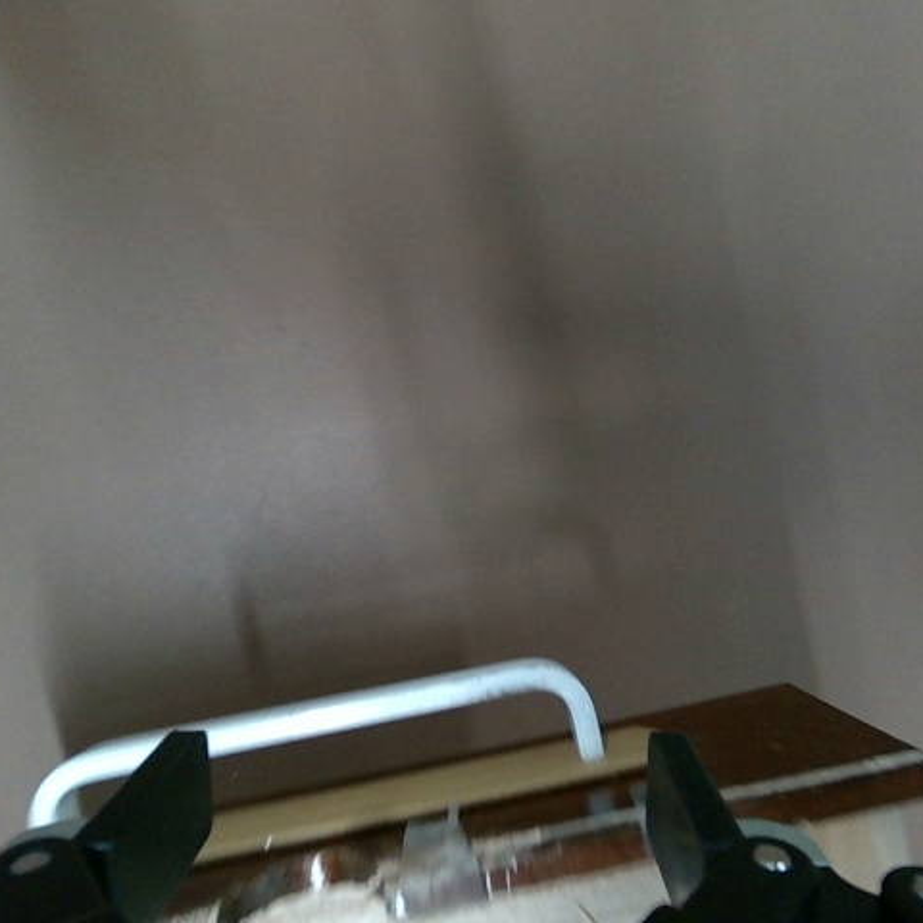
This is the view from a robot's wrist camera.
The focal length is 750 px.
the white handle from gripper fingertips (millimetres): 92
